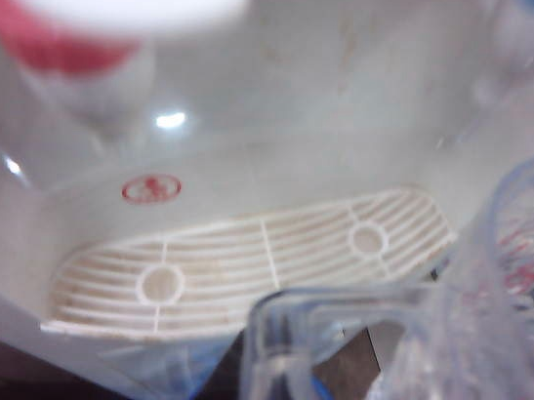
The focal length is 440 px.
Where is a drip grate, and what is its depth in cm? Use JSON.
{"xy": [252, 259], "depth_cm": 25.4}
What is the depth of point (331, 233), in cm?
26.8
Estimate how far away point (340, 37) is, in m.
0.156
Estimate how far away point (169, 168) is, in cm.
20.0
